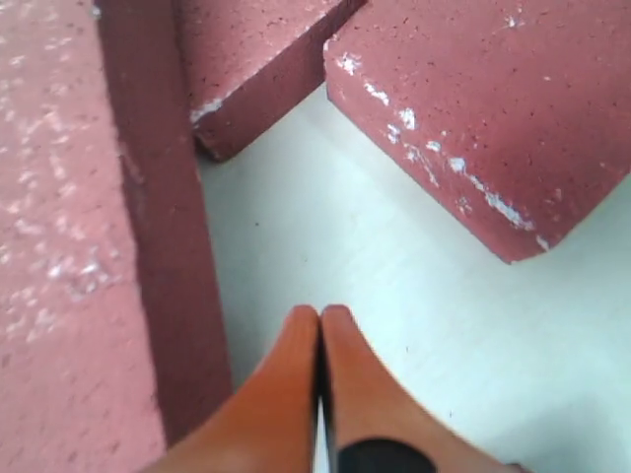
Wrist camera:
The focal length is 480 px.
> How do I reposition the tool tip sideways and up or down so it's aimed at the red brick at column 114, row 364?
Left 5.7 centimeters, then down 1.4 centimeters.
> what depth is the red brick at column 114, row 364 at
Around 13.5 centimeters.
